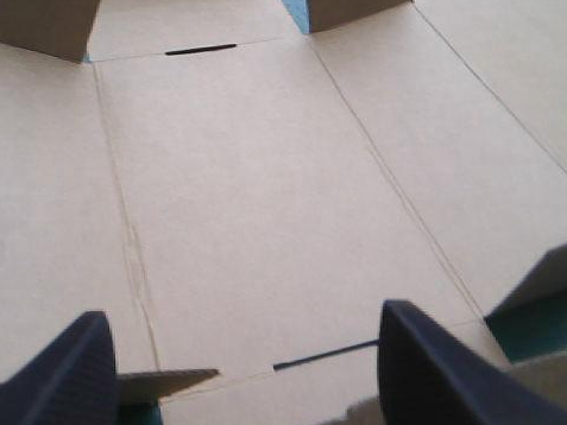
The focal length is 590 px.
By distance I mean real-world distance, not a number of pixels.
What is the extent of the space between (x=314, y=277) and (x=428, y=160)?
0.129 meters

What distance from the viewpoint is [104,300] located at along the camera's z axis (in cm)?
32.4

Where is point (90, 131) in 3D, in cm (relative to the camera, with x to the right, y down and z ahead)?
(-13.7, -5.8, 40.9)

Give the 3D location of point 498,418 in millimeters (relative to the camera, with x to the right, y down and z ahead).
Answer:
(27, 26, 78)

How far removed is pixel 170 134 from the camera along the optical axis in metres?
0.411

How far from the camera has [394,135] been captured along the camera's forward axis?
426mm

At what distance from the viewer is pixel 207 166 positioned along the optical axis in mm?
394

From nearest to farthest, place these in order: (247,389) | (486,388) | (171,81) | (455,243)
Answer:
(486,388)
(247,389)
(455,243)
(171,81)

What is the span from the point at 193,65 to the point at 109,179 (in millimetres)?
134

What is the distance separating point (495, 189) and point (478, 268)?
0.069 meters

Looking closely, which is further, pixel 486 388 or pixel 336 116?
pixel 336 116

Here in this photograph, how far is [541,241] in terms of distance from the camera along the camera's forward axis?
375 mm

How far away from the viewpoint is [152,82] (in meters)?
0.448

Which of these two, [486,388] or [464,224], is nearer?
[486,388]

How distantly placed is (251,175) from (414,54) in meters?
0.193

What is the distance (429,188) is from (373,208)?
43mm

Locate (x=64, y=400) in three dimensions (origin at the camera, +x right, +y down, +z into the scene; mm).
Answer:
(-33, 29, 88)

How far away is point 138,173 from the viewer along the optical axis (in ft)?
1.264

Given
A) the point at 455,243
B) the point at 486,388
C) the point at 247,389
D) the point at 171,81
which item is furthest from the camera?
the point at 171,81

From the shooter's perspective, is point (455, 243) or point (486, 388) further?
point (455, 243)

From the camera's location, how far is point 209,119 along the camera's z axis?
425mm

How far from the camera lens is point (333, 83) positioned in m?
0.460

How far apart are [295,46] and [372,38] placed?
67mm
